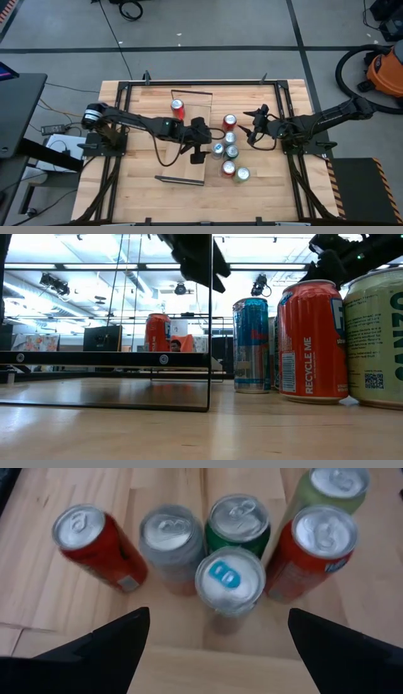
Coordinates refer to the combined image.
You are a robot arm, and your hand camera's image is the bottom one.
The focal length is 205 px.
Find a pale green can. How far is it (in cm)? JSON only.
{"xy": [330, 486], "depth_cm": 19.8}
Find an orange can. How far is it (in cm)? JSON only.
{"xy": [312, 547], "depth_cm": 17.3}
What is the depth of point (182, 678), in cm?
21.7
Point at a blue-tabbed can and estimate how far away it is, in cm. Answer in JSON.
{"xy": [229, 581], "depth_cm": 15.6}
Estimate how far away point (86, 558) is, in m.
0.203
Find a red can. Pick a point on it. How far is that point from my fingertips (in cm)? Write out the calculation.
Where the fingertips would meet: pixel (221, 618), depth ≈ 11.0 cm
Red can: pixel (94, 542), depth ≈ 19.9 cm
Ahead = object depth - fingertip depth = 19.9 - 11.0 = 8.9 cm
Right of the fingertips ≈ -11.6 cm
Down from the fingertips ≈ -5.9 cm
Distance = √(ahead² + right² + down²) = √(8.9² + (-11.6)² + (-5.9)²) = 15.8 cm
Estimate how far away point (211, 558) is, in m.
0.166
